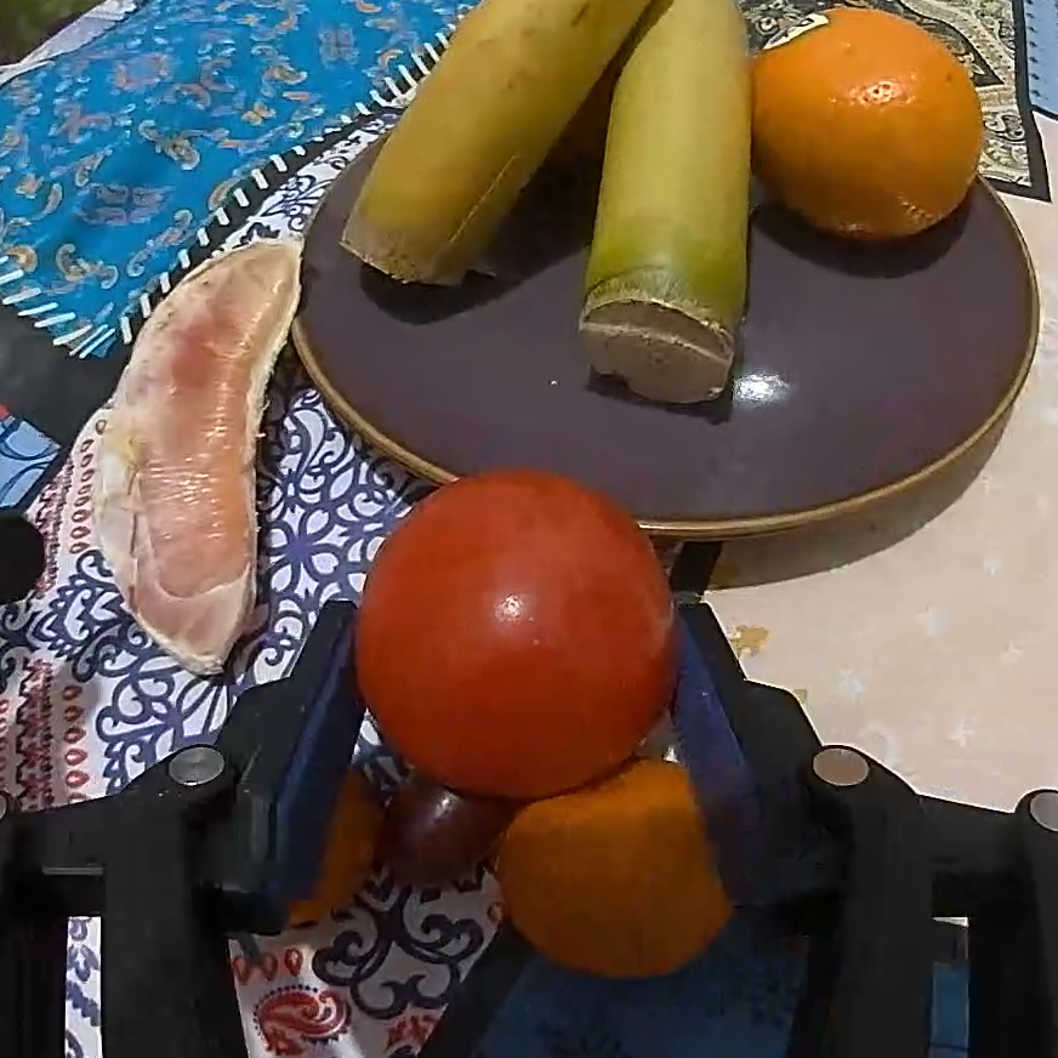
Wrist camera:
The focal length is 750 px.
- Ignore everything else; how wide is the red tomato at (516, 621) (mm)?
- It's about 44mm across.
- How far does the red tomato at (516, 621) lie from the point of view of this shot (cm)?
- Looks like 9.3cm.
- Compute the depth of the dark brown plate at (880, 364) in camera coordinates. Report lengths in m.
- It's roughly 0.156m from the lens.
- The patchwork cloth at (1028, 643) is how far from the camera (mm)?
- It's roughly 122mm from the lens.
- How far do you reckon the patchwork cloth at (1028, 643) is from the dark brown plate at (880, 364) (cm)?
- About 7.1cm, straight-line.
